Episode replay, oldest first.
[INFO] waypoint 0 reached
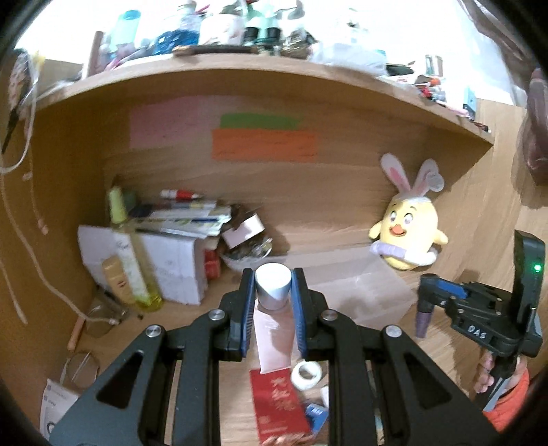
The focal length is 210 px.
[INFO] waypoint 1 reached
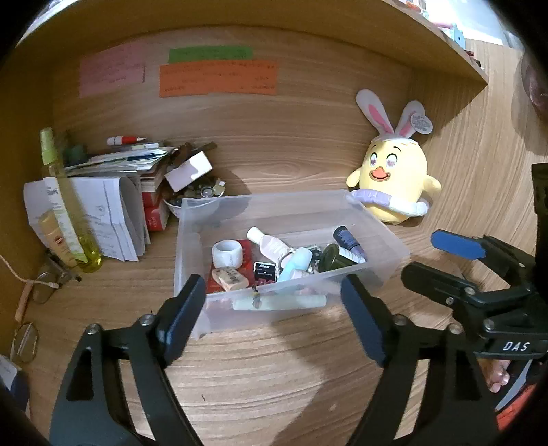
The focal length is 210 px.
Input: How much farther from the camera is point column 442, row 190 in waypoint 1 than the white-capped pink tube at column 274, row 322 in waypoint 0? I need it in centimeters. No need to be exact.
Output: 21 centimetres
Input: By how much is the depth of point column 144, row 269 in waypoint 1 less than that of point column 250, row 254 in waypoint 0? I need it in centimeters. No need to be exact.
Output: 14 centimetres
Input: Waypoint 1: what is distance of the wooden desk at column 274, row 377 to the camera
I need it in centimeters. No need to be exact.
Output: ~16 centimetres
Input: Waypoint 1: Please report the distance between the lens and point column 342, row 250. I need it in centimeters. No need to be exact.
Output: ~24 centimetres
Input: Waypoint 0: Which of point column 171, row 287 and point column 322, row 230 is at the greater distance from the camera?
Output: point column 322, row 230
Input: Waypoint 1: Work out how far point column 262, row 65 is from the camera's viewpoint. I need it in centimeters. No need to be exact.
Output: ~29 centimetres
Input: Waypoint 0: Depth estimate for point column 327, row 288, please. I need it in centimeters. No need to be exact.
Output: ~40 centimetres
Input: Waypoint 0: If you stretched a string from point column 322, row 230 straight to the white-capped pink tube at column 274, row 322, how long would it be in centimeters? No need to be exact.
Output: ~41 centimetres
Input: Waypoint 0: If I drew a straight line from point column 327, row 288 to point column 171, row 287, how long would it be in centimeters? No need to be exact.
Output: ~29 centimetres
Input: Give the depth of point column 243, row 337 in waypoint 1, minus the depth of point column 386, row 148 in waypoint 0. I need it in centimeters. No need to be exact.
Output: -24 centimetres
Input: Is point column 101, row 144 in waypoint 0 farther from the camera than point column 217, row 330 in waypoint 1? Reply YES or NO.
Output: YES
